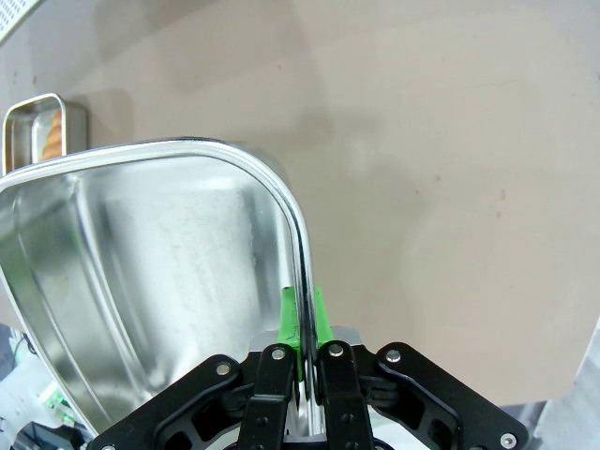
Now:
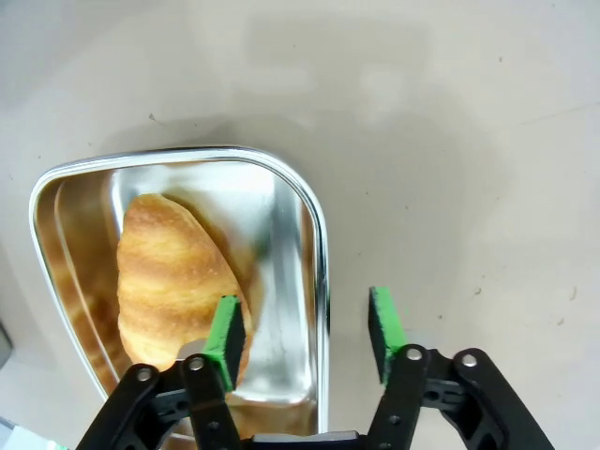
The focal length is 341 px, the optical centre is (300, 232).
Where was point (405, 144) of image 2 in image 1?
[397, 93]
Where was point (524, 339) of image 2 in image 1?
[473, 221]
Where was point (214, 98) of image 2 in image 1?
[313, 62]
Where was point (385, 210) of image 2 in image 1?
[387, 122]
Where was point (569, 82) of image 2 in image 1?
[481, 71]
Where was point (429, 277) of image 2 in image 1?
[410, 163]
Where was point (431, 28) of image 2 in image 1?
[411, 45]
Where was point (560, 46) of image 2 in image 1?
[475, 54]
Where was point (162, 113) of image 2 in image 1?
[286, 65]
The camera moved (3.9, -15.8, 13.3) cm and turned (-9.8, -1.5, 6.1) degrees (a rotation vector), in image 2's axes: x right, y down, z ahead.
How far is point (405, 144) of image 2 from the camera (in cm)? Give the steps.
Same point in image 1: (397, 93)
Lens distortion: too large to triangulate
Depth ≈ 14.4 cm
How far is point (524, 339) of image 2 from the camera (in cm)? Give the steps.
Same point in image 1: (473, 221)
Lens distortion: too large to triangulate
Depth ≈ 18.4 cm
